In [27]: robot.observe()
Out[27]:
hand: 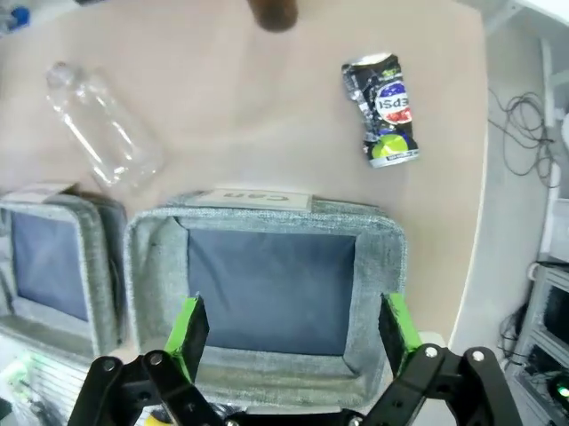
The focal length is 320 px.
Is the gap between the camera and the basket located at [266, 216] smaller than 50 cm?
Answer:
Yes
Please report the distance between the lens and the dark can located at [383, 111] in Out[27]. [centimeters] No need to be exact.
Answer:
32 cm
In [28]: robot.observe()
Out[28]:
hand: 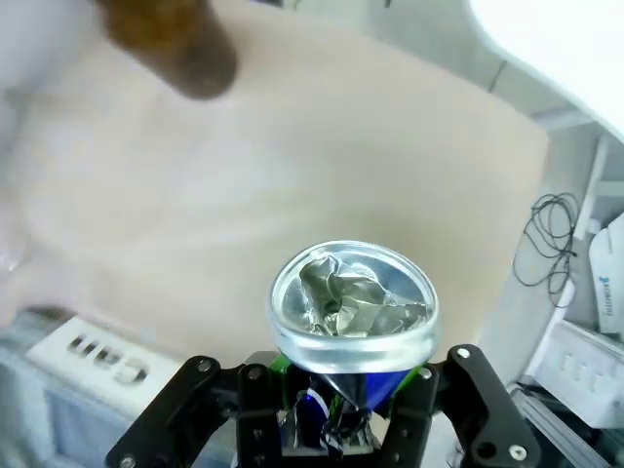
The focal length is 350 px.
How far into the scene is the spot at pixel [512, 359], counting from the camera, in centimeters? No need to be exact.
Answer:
123 cm
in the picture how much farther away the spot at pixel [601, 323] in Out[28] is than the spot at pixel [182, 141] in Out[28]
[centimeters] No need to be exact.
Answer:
88 cm
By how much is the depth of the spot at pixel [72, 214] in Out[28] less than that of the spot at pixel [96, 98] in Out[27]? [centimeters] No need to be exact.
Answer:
13 cm
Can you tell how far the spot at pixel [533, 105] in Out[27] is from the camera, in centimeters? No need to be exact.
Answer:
112 cm
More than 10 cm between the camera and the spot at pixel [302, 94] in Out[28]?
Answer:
Yes
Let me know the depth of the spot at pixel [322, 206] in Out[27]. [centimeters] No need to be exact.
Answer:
34 cm
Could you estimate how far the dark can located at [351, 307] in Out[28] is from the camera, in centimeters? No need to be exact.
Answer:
12 cm
